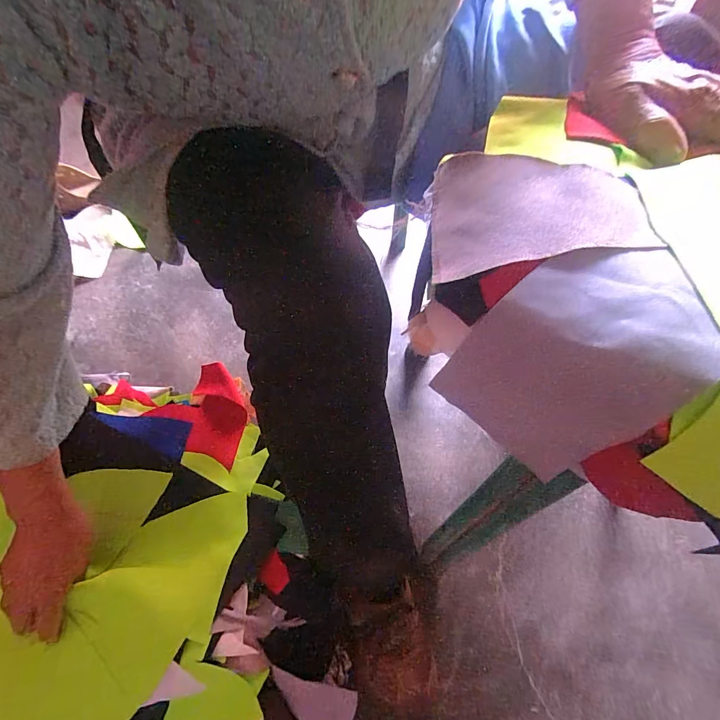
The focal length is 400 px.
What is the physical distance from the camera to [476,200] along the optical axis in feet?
0.87

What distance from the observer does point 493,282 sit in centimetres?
22.6

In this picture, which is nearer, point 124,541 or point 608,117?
point 608,117

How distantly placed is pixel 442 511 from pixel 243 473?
0.29 metres

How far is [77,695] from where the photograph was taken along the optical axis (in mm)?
390

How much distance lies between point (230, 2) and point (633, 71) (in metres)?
0.27

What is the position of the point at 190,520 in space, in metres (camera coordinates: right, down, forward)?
(-0.208, 0.197, 0.464)

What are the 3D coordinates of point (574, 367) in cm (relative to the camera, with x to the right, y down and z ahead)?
(11.0, 0.5, 20.7)

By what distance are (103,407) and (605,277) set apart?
0.57m

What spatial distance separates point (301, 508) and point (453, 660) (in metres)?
0.27

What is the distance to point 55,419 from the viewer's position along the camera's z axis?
0.36 m

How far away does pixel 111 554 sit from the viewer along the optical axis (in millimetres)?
424

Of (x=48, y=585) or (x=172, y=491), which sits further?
(x=172, y=491)

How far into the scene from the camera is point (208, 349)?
0.70 metres

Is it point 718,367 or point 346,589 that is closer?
point 718,367

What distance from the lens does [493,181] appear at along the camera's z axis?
0.881 feet

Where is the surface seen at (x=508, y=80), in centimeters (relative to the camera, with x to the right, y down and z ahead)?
(14.4, -26.9, 41.2)

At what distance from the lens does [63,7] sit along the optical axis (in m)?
0.18

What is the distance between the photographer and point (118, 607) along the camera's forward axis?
15.79 inches

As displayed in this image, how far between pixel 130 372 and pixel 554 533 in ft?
2.35

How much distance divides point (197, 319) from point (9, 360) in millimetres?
444

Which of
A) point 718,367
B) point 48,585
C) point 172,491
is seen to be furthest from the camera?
point 172,491

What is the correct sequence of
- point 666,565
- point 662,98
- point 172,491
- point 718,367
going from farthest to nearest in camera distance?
point 666,565 > point 172,491 > point 662,98 > point 718,367
